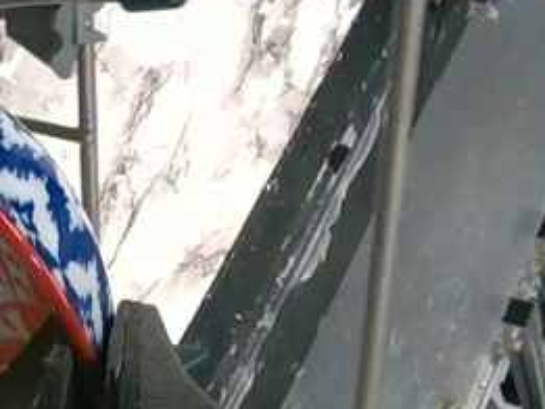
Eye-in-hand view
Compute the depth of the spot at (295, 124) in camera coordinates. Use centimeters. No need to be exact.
Roughly 45 centimeters.
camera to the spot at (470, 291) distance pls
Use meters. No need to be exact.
Estimated at 0.79 meters.
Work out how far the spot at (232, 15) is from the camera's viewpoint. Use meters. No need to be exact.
0.38 meters.
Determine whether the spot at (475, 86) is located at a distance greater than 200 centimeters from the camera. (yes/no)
no
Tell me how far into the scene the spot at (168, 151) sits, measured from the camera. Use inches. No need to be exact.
Roughly 14 inches from the viewpoint.
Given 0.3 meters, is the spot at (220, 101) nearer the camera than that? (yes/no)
no
